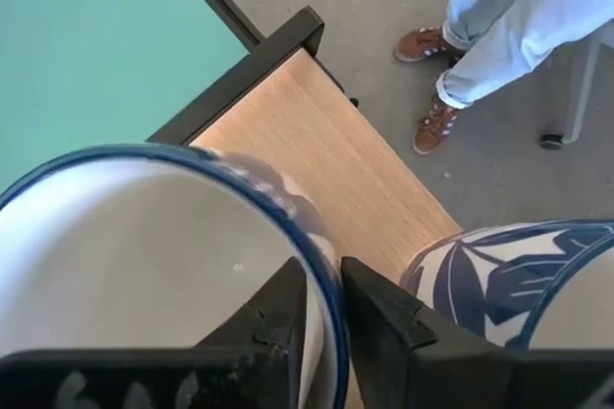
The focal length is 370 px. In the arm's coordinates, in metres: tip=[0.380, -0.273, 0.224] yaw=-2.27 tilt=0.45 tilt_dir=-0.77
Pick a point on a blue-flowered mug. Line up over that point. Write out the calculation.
Blue-flowered mug: pixel (525, 273)
Going straight down, the gripper lands at: (323, 272)
Offset right in the picture ≈ 0.048 m
Offset up in the picture ≈ 0.001 m
Picture right, in the arm's axes = (cos(yaw), sin(yaw)) = (cos(-2.27), sin(-2.27)) = (-0.644, -0.765)
Picture up, in the arm's axes = (-sin(yaw), cos(yaw)) = (0.765, -0.644)
Move = offset right × picture right + offset up × picture up = 0.048 × (-0.644, -0.765) + 0.001 × (0.765, -0.644) = (-0.030, -0.037) m
Goal = tip + move = (0.380, -0.273) + (-0.030, -0.037) = (0.350, -0.310) m
Distance to move = √((-0.030)² + (-0.037)²) = 0.048 m
Already lined up (within 0.02 m)? 0.048 ≥ 0.02, so no
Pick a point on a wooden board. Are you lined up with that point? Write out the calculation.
Wooden board: pixel (309, 125)
Going straight down, the gripper lands at: (323, 272)
Offset right in the picture ≈ 0.002 m
Offset up in the picture ≈ 0.067 m
Picture right, in the arm's axes = (cos(yaw), sin(yaw)) = (cos(-2.27), sin(-2.27)) = (-0.644, -0.765)
Picture up, in the arm's axes = (-sin(yaw), cos(yaw)) = (0.765, -0.644)
Move = offset right × picture right + offset up × picture up = 0.002 × (-0.644, -0.765) + 0.067 × (0.765, -0.644) = (0.050, -0.045) m
Goal = tip + move = (0.380, -0.273) + (0.050, -0.045) = (0.430, -0.318) m
Distance to move = √(0.050² + (-0.045)²) = 0.067 m
Lined up (within 0.02 m)? 0.067 ≥ 0.02, so no
